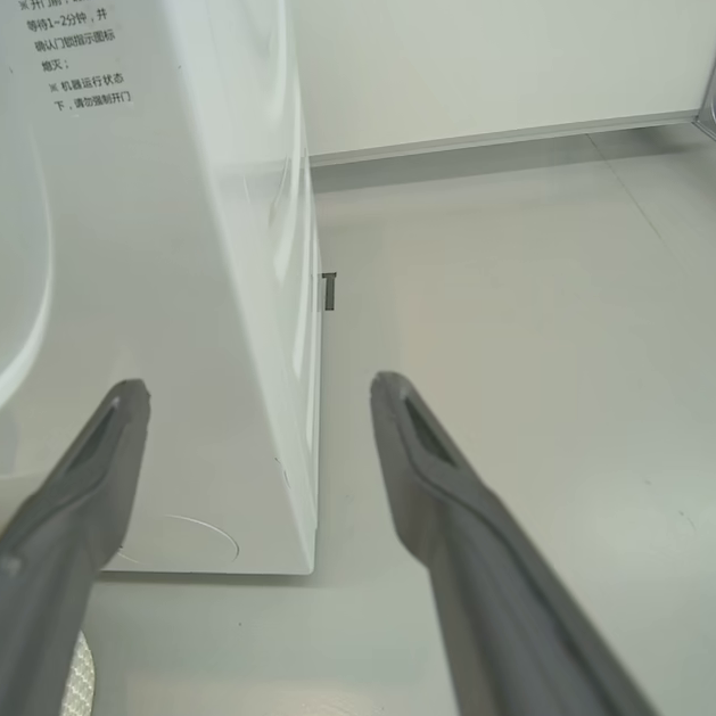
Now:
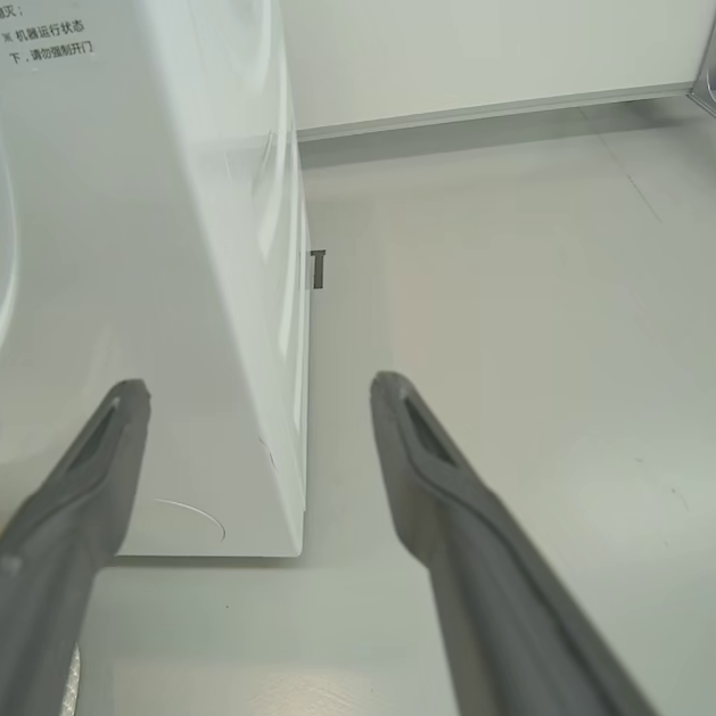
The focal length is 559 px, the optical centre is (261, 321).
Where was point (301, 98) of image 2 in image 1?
[314, 125]
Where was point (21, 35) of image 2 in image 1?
[65, 86]
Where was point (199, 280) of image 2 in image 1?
[221, 307]
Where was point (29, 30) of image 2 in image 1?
[73, 81]
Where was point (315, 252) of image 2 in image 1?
[327, 274]
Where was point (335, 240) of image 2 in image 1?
[346, 264]
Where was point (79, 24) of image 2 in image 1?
[119, 76]
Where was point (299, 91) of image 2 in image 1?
[312, 118]
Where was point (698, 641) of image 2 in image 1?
[706, 664]
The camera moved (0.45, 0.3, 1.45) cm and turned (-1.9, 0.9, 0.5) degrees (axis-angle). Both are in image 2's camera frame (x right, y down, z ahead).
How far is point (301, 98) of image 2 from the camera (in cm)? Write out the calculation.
In image 1: (314, 125)
Lens distortion: small
Corrected for the turn = (314, 125) rotated by (1.9, -0.9, -0.5) degrees = (304, 104)
Shift in y = 104 - 98 = 6 px, too small to triangulate
Depth ~ 76.6 cm
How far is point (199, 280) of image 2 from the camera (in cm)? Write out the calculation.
In image 1: (221, 307)
Lens distortion: small
Corrected for the turn = (221, 307) rotated by (1.9, -0.9, -0.5) degrees = (212, 289)
Shift in x = 212 - 199 = 13 px
Pixels from centre = 212 - 261 = -49 px
Depth = (focal length * move right - pixels from centre * move ahead) / shift = (559 * 0.45 - (-49) * 1.45) / 13 = (251.55 - (-71.05)) / 13 = 322.6 / 13 = 24.8 cm
